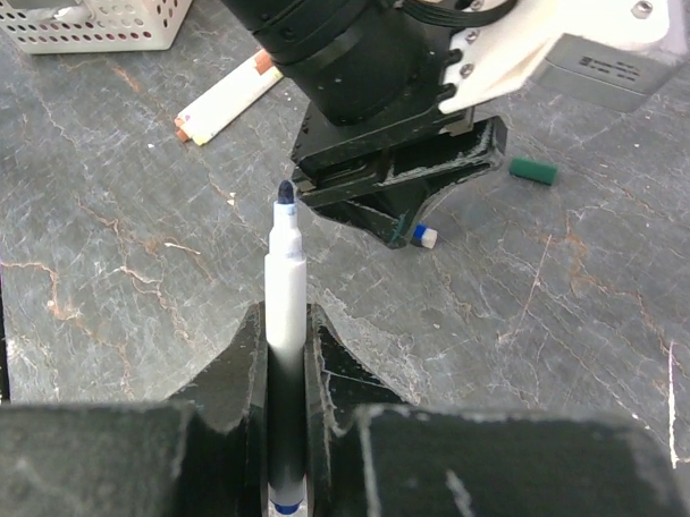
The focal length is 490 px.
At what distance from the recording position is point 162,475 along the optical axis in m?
0.03

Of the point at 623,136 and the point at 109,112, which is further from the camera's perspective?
the point at 109,112

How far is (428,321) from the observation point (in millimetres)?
321

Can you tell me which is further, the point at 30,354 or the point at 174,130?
the point at 174,130

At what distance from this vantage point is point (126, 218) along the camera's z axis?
395mm

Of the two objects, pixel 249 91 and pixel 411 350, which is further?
pixel 249 91

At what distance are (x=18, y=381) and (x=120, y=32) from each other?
1.117ft

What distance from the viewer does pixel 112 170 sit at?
423 millimetres

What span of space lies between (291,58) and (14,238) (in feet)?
1.15

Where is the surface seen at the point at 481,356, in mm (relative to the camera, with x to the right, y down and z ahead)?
(82, 60, 307)

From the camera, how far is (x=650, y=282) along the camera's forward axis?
0.31 metres

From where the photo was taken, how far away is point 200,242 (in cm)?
37.3

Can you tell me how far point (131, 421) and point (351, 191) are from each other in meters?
0.21

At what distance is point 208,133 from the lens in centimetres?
41.5

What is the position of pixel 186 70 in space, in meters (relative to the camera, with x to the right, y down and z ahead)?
(-0.155, -0.184, 0.465)

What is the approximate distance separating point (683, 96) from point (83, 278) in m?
0.47

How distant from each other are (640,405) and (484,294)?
10.1 cm

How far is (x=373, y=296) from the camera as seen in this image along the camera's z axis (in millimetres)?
334

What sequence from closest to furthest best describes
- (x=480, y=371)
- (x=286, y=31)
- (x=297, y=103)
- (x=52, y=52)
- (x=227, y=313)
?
(x=286, y=31)
(x=480, y=371)
(x=227, y=313)
(x=297, y=103)
(x=52, y=52)

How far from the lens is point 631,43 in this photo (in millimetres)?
165

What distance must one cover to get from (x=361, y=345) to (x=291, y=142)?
0.18 m

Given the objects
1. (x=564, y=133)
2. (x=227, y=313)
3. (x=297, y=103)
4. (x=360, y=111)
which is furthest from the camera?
(x=297, y=103)

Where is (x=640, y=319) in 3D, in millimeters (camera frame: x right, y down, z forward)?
(172, 36, 304)
